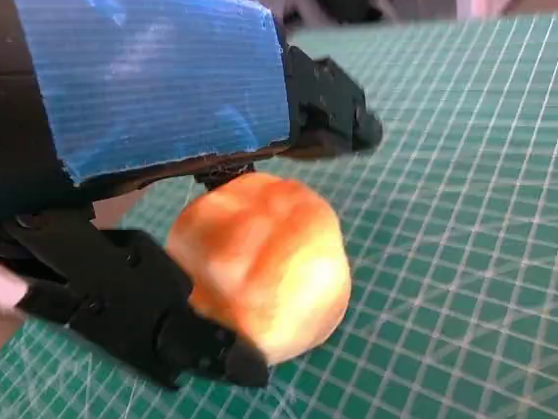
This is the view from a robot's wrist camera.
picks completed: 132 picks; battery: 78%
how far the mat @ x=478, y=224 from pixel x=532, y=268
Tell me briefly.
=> Straight line: 1.0 inches.
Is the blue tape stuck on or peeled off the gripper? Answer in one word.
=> Stuck
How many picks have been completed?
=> 132 picks have been completed.
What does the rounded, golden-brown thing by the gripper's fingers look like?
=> A bread roll
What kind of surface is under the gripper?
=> It is a green mat marked with a grid of white lines.
